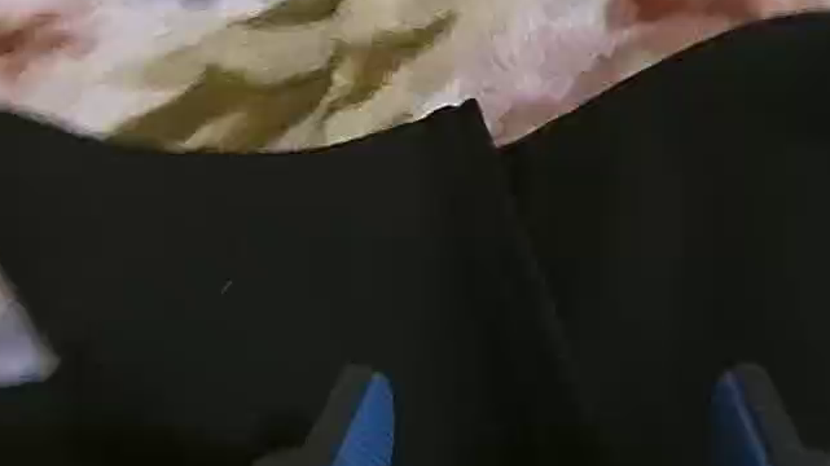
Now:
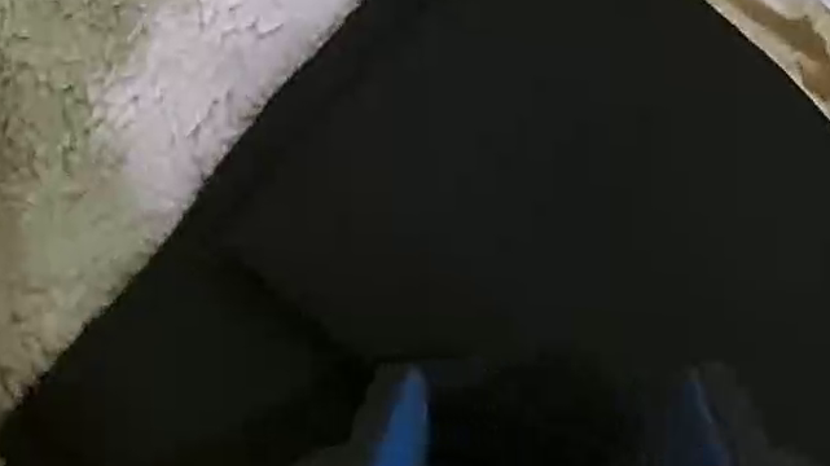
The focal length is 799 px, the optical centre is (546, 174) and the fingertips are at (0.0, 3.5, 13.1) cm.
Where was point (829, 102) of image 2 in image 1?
[277, 137]
